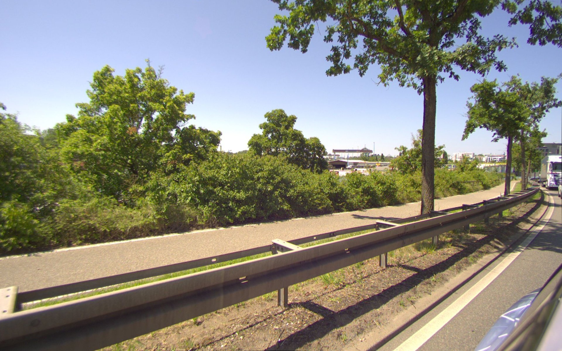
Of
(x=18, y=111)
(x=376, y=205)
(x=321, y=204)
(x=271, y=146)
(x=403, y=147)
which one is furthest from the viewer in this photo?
(x=403, y=147)

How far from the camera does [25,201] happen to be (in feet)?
16.0

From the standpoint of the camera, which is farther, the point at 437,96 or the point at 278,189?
the point at 278,189

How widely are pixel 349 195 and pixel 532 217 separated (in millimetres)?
5797

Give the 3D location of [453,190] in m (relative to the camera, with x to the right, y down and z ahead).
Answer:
(10.95, 1.11, 18.08)

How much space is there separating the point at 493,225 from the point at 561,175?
36.3m

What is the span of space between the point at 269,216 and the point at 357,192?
4.19 m

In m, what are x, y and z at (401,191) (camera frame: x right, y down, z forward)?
(5.55, 0.82, 13.00)

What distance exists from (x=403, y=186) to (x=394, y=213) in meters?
3.75

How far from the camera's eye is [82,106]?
8.55 meters

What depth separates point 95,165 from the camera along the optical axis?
8.07 meters

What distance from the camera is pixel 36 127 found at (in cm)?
620

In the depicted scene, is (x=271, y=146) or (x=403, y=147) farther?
(x=403, y=147)

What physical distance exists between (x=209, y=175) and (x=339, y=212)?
436 centimetres

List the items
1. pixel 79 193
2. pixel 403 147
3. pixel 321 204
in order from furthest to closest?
pixel 403 147 > pixel 321 204 > pixel 79 193

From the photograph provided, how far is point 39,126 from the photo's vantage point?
20.3 ft

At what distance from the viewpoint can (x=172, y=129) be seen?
32.6ft

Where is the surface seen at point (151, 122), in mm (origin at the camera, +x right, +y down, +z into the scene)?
(-3531, -1347, 8135)

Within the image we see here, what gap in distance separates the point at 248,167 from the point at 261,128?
31.7 feet

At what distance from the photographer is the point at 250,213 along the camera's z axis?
7009mm

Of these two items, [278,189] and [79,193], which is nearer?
[79,193]

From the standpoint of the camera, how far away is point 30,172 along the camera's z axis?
17.6 ft

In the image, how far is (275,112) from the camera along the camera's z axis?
55.1 ft
